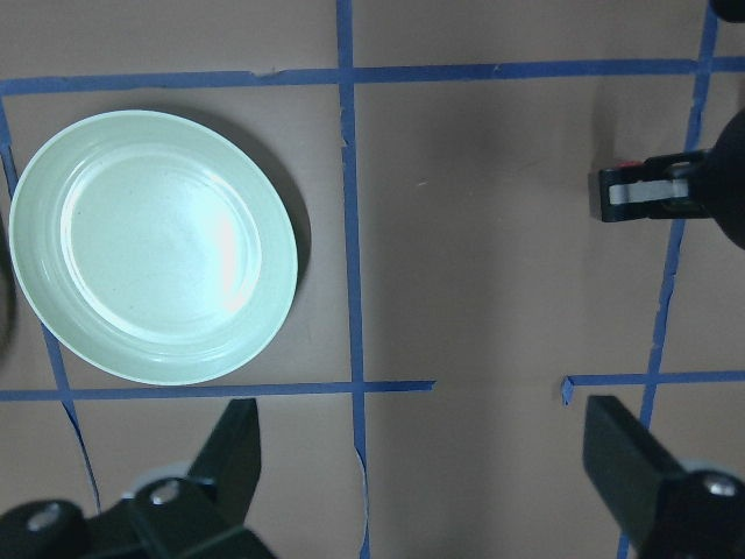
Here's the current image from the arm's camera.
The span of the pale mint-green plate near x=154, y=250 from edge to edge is 20 centimetres.
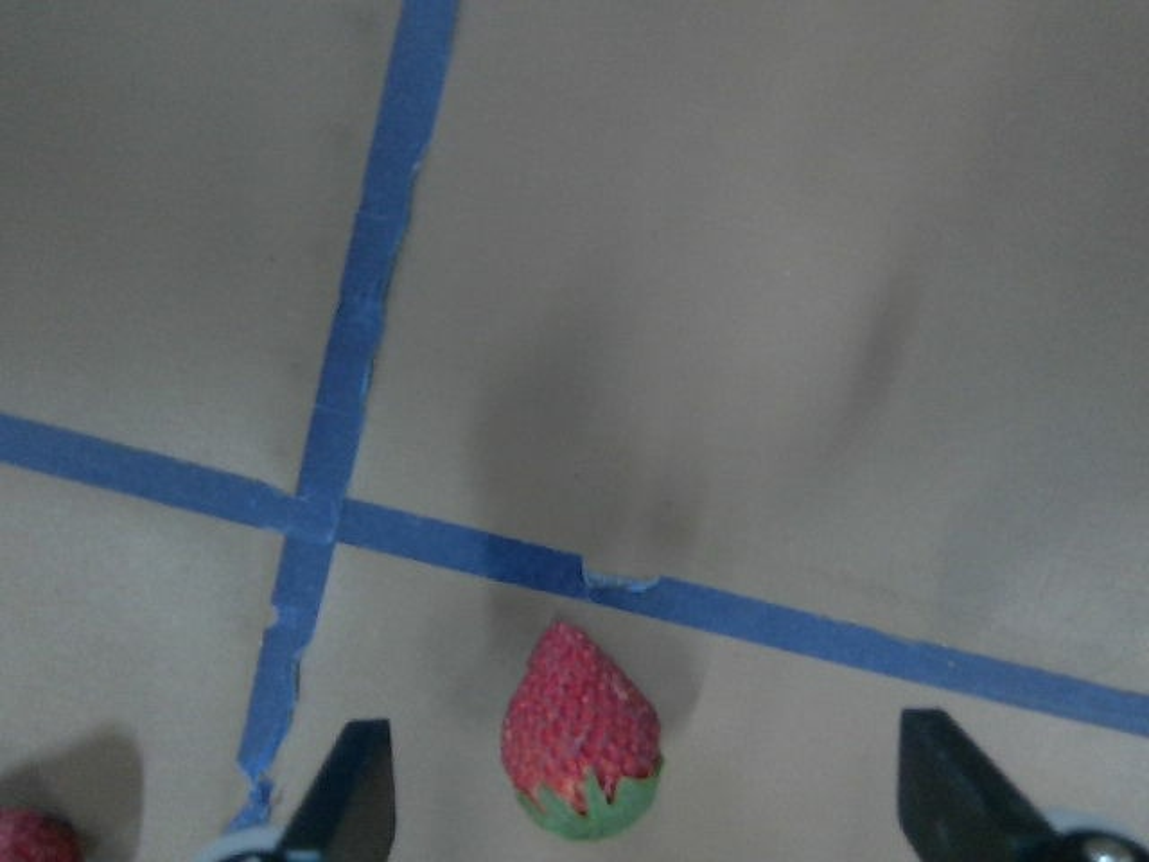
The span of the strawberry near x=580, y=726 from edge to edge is 3 centimetres.
